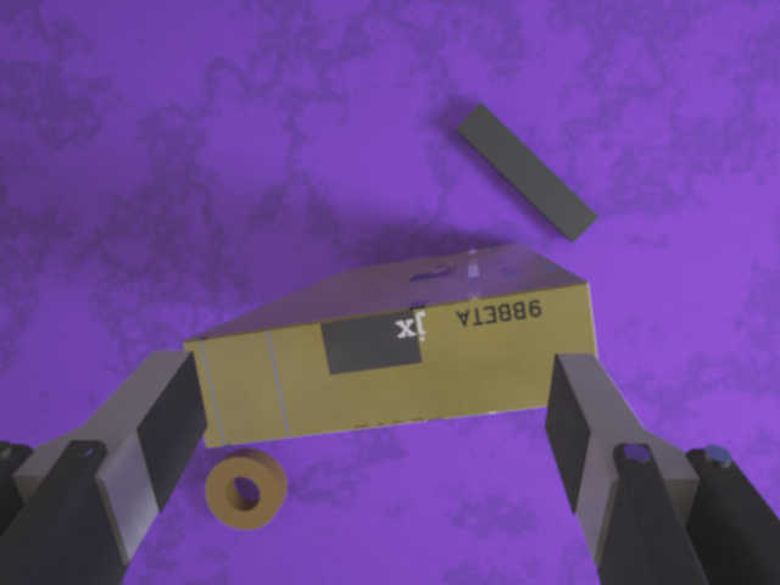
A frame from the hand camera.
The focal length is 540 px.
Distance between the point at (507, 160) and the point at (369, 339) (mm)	260
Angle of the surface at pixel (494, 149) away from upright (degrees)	90
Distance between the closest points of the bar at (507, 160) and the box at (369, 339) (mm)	27
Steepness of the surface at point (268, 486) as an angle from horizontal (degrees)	0
